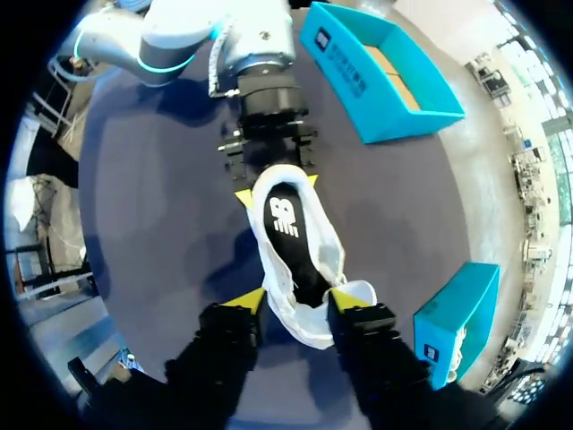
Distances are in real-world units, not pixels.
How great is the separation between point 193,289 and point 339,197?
0.296 meters

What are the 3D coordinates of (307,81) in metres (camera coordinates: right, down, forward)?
(0.018, -0.300, 0.329)

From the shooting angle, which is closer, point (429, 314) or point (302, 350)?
point (302, 350)

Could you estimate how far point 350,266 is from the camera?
323 millimetres

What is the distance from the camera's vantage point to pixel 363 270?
329 millimetres

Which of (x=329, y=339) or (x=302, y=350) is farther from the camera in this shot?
(x=302, y=350)

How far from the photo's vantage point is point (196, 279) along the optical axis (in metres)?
0.262

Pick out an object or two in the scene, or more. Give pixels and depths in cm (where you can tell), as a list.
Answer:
- tongue [309,320]
- insole [286,242]: 26.1 cm

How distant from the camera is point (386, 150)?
359 mm

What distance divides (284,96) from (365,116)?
0.698ft

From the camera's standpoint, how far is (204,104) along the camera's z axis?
0.278 meters

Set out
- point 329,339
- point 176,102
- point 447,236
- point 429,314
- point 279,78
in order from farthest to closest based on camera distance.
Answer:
point 447,236
point 429,314
point 176,102
point 329,339
point 279,78

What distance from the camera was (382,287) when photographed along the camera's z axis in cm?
33.7

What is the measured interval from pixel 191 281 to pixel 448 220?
0.617 metres

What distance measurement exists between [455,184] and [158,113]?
0.787 m

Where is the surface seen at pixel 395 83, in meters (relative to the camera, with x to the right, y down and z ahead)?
(0.280, -0.398, 0.388)

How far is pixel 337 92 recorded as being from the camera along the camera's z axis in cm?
33.4

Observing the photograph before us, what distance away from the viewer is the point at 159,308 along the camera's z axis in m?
0.240
